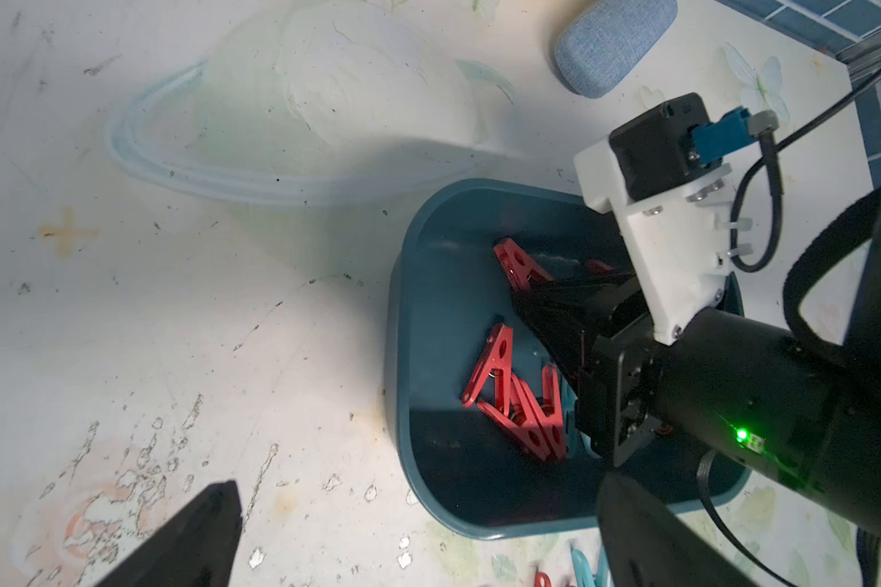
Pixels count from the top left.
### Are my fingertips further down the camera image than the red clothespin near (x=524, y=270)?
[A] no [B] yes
[B]

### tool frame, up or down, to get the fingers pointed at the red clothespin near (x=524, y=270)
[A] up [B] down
[B]

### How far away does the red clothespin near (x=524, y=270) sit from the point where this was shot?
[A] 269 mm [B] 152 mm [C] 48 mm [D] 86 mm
[A]

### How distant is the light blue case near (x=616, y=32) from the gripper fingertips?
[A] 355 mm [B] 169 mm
[A]

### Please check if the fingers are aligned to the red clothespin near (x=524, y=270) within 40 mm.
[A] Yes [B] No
[B]

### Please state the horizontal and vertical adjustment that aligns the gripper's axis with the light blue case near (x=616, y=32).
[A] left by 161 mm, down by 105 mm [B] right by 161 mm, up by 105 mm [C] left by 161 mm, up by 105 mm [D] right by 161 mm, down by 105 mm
[B]

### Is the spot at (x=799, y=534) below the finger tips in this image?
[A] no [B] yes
[B]

